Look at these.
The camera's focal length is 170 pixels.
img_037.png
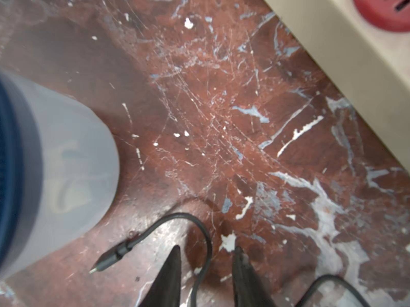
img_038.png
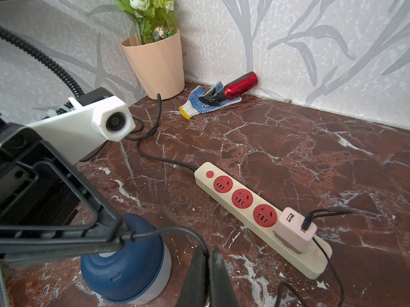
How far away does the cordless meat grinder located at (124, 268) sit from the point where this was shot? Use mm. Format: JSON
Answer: {"value_mm": 183}
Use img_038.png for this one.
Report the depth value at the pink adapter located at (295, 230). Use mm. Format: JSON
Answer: {"value_mm": 207}
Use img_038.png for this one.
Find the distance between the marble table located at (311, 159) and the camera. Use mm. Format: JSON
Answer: {"value_mm": 374}
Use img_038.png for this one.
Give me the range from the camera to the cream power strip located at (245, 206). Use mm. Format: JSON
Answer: {"value_mm": 292}
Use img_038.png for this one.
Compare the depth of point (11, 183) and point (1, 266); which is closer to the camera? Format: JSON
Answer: {"value": "point (11, 183)"}
